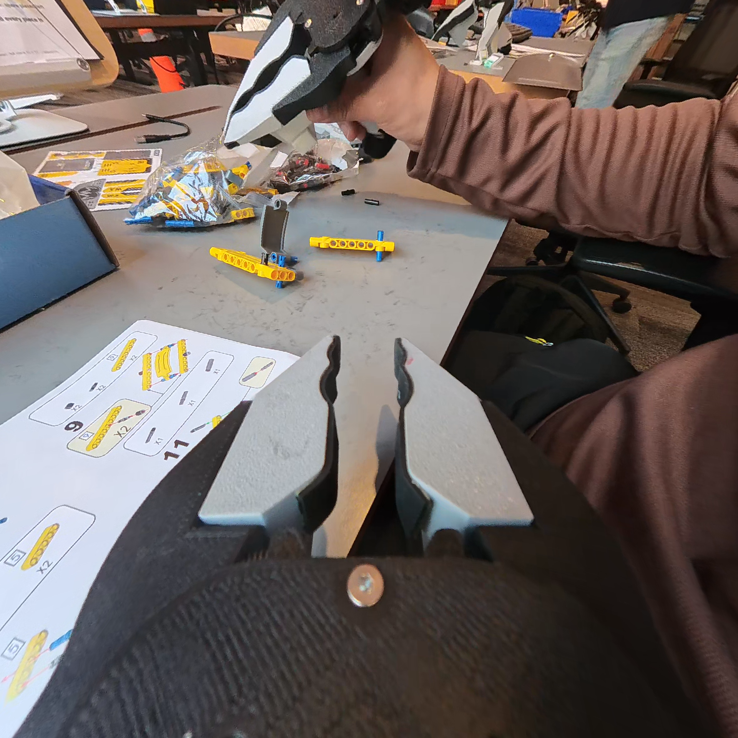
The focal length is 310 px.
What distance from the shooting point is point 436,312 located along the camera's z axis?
0.770ft

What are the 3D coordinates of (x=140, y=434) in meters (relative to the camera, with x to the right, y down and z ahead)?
(-0.114, 0.033, 0.154)

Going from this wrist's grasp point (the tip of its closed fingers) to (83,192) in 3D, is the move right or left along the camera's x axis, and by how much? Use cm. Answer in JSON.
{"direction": "left", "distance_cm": 30.1}

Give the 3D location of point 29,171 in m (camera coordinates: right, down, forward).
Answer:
(-0.390, -0.227, 0.356)

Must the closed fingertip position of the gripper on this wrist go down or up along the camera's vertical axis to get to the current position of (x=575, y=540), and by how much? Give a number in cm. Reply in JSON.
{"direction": "down", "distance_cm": 4.8}

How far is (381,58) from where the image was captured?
0.778ft

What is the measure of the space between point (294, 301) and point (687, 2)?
2.13m

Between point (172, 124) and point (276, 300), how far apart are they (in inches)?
19.94

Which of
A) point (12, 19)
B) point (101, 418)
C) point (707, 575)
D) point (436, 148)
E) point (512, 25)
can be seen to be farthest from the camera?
point (512, 25)

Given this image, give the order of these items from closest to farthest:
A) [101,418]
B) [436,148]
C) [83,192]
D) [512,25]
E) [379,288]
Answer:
[101,418] < [379,288] < [436,148] < [83,192] < [512,25]

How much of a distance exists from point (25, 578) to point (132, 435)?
6.0cm

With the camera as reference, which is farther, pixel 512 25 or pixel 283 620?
pixel 512 25

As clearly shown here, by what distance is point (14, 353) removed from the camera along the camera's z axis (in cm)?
18.6

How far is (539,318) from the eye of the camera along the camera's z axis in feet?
2.29

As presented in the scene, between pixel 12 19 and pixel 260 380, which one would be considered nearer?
pixel 260 380

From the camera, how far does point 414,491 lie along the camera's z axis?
70 millimetres

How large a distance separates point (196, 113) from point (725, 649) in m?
0.83

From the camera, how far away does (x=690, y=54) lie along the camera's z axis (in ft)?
6.62

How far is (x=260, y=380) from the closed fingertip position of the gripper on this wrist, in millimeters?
73

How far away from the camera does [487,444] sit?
0.08 meters

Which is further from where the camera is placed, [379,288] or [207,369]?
[379,288]

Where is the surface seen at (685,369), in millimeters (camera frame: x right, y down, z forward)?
(168, 0, 164)

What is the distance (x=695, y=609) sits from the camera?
11.0cm

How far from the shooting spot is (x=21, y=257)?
191 millimetres

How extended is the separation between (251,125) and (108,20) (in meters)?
1.86

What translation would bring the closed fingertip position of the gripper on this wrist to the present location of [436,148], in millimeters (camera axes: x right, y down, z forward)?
(61, -184, 128)

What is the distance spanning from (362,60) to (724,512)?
327 mm
